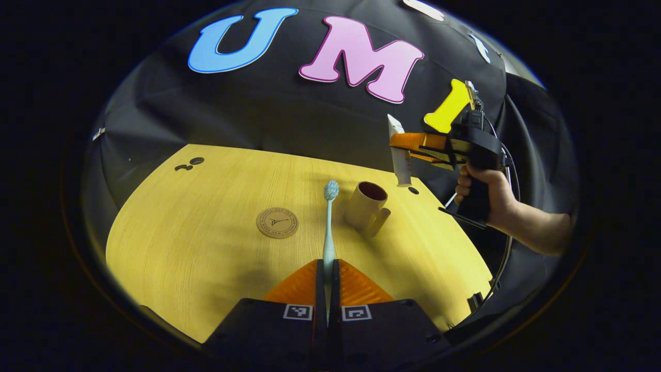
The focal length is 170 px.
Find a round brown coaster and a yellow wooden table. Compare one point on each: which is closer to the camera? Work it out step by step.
Round brown coaster: at (277, 222), depth ≈ 32.4 cm
Yellow wooden table: at (196, 248), depth ≈ 20.7 cm
Compare the depths: 20.7 < 32.4
Closer: yellow wooden table
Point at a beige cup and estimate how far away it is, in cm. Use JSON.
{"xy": [366, 205], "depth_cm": 33.3}
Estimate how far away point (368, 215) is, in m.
0.346
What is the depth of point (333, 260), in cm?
13.2
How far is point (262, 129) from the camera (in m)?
0.498
